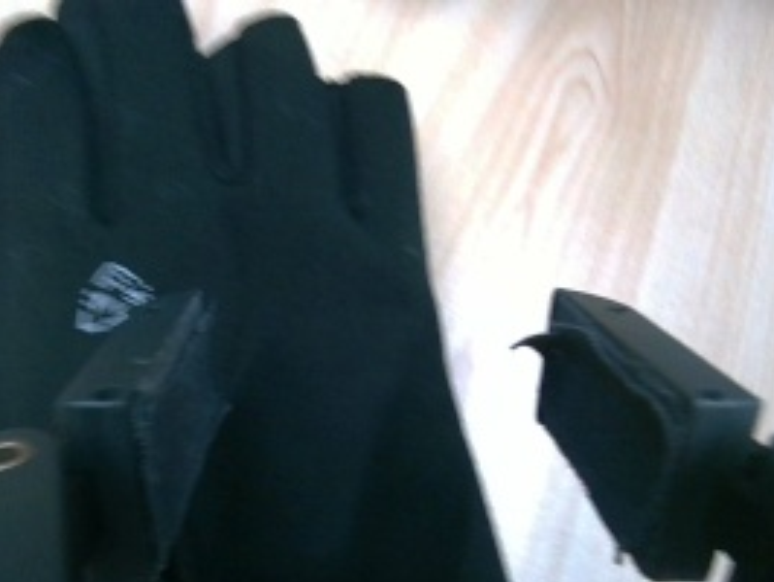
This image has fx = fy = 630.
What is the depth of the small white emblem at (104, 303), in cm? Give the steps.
Actual size ≈ 1.9 cm
Edges: (79, 329), (134, 274)
Size in pixels = √((134 - 79)² + (329 - 274)²) = 78 px
Depth = focal length · actual size / size in pixels = 630 · 1.9 / 78 = 15.3 cm
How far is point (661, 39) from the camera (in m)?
0.217
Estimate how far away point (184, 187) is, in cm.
16.4
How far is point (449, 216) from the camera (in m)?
0.177
